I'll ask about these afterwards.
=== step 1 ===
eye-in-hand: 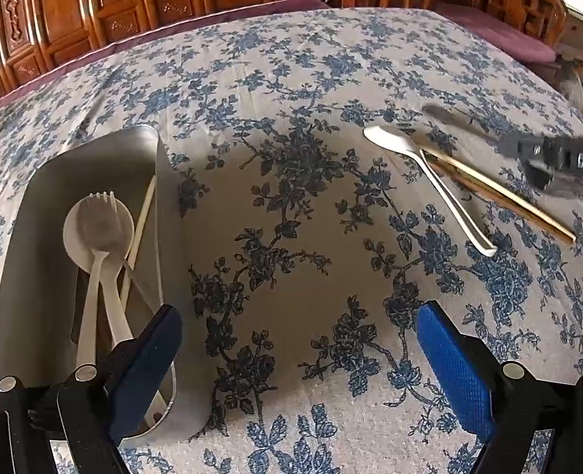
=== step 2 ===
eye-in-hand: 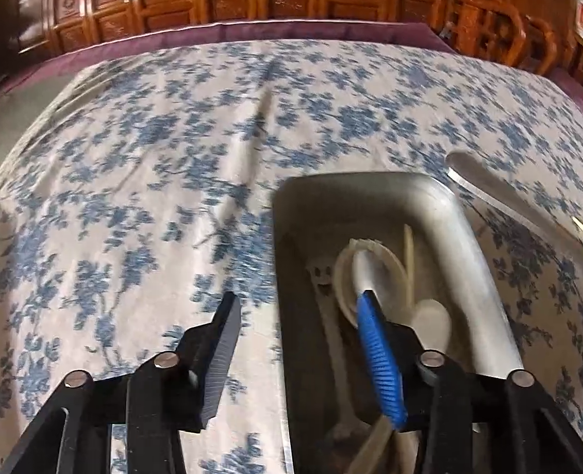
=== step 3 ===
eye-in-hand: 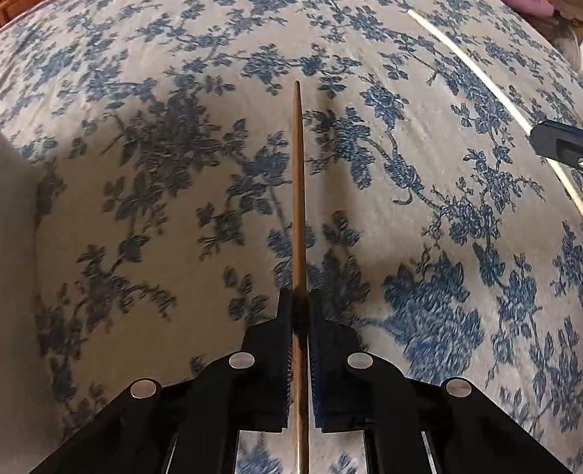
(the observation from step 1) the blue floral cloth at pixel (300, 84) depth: 32.3 centimetres
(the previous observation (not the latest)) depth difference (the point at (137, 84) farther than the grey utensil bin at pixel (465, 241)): 22.3 centimetres
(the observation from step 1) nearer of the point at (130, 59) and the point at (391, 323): the point at (391, 323)
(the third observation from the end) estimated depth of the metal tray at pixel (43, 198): 19.4 centimetres
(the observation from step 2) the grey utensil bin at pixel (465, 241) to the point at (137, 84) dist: 46.6 centimetres
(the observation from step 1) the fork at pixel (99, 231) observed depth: 18.7 centimetres
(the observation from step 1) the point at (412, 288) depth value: 18.0 centimetres
